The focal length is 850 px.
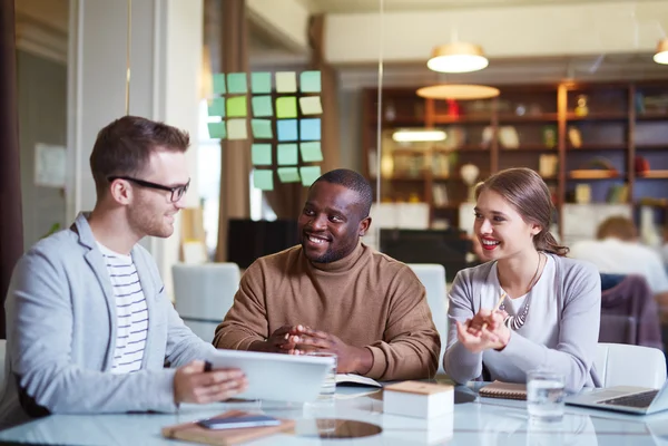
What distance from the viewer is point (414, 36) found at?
13.6ft

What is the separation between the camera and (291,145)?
415cm

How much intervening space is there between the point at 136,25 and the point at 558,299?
292 cm

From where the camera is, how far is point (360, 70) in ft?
13.7

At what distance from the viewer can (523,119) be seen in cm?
420

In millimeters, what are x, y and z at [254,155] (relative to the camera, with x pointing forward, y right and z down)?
(4219, -395, -334)

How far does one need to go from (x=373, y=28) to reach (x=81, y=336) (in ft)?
8.73

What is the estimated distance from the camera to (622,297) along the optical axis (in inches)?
158

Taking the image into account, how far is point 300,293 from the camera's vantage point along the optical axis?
8.42 ft

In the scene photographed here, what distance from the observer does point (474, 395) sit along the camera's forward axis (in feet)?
6.78

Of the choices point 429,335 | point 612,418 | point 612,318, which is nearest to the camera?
point 612,418

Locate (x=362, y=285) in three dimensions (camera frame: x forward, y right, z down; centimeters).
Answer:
(256, 9, 19)

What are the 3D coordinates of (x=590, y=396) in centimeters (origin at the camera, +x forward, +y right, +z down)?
(201, 61, 41)

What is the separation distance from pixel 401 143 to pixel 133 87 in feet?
4.71

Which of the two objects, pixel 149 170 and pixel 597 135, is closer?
pixel 149 170

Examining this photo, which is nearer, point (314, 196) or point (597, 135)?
point (314, 196)

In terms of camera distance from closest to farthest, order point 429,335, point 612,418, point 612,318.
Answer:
point 612,418 → point 429,335 → point 612,318

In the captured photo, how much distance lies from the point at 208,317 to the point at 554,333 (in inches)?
86.8

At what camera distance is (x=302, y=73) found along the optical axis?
165 inches

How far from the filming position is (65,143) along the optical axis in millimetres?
4574

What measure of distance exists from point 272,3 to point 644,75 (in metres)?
1.86

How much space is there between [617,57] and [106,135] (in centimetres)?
281

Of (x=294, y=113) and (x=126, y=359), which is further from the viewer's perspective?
(x=294, y=113)
